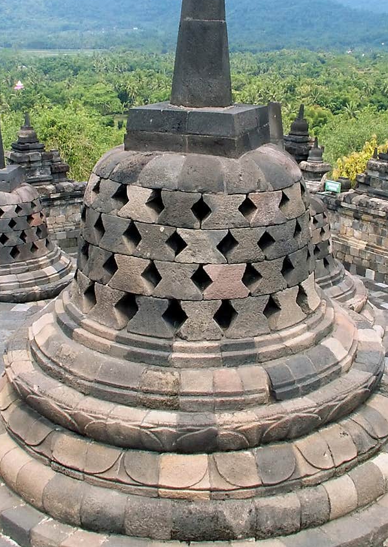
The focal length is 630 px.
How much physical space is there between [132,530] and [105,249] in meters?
1.93

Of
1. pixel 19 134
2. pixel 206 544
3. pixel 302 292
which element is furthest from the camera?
pixel 19 134

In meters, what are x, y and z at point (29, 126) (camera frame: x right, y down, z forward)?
(-4.65, -4.15, 17.57)

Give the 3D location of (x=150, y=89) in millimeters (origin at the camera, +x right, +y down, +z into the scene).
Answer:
(-5316, -22785, 76807)

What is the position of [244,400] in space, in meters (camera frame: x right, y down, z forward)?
(0.34, 0.86, 4.36)

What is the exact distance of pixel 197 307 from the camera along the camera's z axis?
445 cm

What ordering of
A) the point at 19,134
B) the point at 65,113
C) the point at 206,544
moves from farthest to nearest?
the point at 65,113
the point at 19,134
the point at 206,544

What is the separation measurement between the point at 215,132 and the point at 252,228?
2.45 ft

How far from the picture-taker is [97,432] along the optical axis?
14.3 feet

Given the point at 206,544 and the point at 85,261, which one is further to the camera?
the point at 85,261

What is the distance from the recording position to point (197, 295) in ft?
14.6

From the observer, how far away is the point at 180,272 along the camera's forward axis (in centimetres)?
444

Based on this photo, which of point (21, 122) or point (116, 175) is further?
point (21, 122)

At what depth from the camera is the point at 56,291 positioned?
10583mm

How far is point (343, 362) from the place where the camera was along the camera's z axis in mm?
4849

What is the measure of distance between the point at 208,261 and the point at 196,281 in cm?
20

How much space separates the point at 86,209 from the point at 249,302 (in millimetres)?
1497

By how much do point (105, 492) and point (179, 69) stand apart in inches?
121

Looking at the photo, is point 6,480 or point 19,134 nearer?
point 6,480

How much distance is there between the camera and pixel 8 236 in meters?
10.4

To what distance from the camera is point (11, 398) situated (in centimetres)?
505

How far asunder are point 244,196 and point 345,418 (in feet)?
5.91

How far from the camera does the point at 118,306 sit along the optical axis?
4728 millimetres
